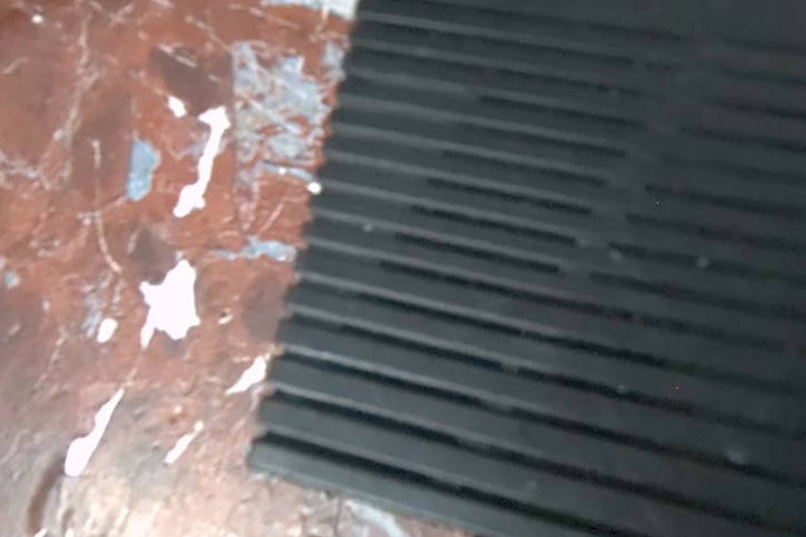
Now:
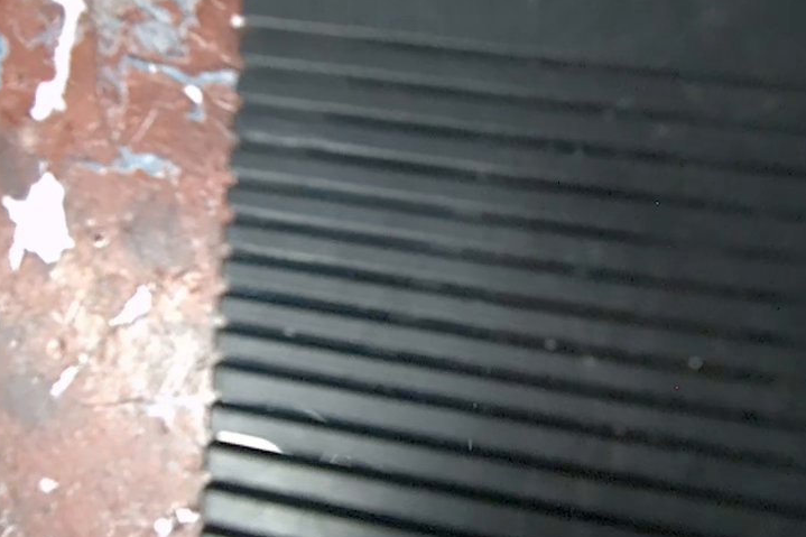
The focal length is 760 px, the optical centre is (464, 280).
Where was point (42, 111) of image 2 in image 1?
[183, 209]
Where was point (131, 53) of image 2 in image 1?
[265, 159]
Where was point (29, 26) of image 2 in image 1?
[180, 141]
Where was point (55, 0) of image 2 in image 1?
[204, 120]
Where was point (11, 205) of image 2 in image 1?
[148, 290]
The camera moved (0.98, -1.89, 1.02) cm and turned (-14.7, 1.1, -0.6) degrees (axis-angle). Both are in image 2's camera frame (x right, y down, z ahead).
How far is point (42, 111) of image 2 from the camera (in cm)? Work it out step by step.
Same point in image 1: (183, 209)
Lens distortion: small, but non-square pixels can throw off triangulation
Depth ≈ 9.8 cm
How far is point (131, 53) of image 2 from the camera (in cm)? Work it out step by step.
Same point in image 1: (265, 159)
Lens distortion: small, but non-square pixels can throw off triangulation
Depth ≈ 9.5 cm
